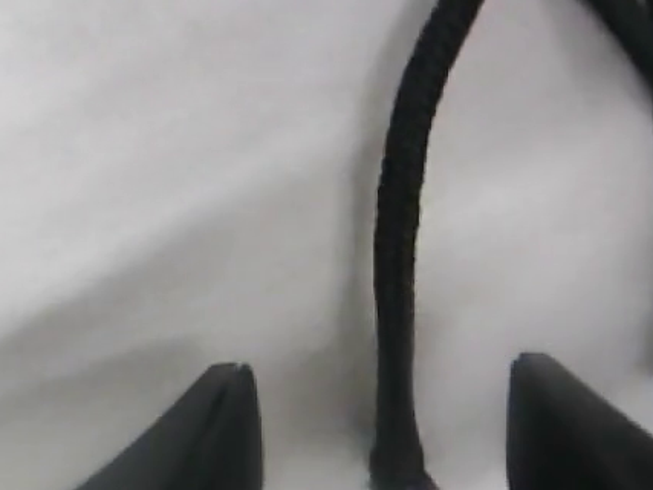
3D distance between pixel (37, 417) and pixel (254, 48):
8 cm.
depth at pixel (72, 236):
13 cm.
nearest pick (pixel (630, 146), pixel (606, 408)):
Pixel (606, 408).
pixel (254, 48) depth value:
13 cm.
pixel (109, 221) depth estimate:
13 cm.
